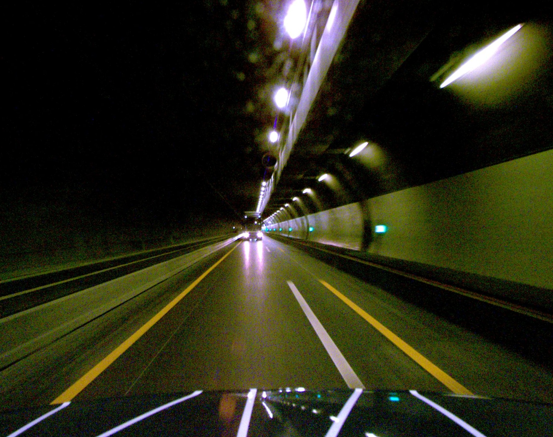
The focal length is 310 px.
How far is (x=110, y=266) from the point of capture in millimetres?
14948

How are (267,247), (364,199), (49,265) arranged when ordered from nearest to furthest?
(49,265), (364,199), (267,247)

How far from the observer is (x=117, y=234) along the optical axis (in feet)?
72.9

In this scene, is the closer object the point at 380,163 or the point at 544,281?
the point at 544,281

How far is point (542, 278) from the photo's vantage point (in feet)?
24.0

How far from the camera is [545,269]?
7.29m

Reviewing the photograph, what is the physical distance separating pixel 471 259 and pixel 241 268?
8035 millimetres

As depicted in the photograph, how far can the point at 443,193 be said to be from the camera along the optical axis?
10982mm

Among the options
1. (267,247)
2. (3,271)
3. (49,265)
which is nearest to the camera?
(3,271)

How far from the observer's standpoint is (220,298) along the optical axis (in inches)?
291

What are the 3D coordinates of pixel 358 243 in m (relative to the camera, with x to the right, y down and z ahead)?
(5.04, 1.57, 19.85)

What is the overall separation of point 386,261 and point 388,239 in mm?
1717

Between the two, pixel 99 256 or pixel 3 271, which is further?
pixel 99 256

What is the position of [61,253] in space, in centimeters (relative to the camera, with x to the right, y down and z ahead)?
(-1132, 183, 1547)

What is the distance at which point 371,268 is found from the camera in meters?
12.7

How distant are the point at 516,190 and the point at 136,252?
23.2m

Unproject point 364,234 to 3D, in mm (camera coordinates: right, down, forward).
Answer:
(5189, 975, 19079)

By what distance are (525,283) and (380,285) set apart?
10.5 ft

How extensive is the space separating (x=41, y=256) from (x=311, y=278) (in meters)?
12.8

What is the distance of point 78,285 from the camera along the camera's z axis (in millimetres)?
9636

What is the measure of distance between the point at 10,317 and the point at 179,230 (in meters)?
35.9

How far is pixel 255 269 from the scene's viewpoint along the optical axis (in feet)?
41.9
